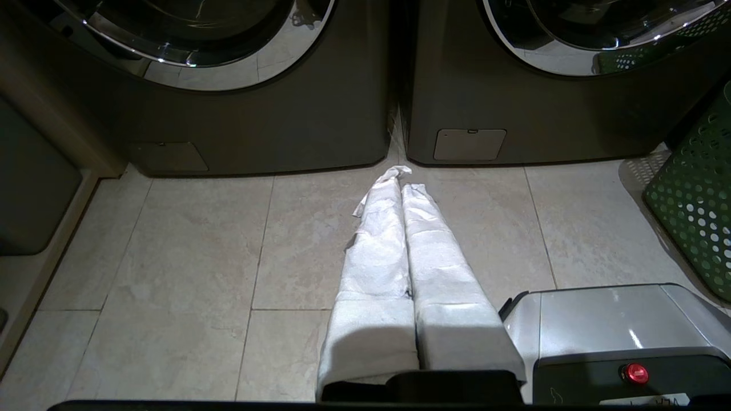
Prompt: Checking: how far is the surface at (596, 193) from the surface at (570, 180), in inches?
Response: 2.7

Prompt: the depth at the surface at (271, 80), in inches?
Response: 29.0

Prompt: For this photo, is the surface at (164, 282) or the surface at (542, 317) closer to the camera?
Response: surface at (542, 317)

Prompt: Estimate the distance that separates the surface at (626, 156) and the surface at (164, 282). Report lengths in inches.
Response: 48.3

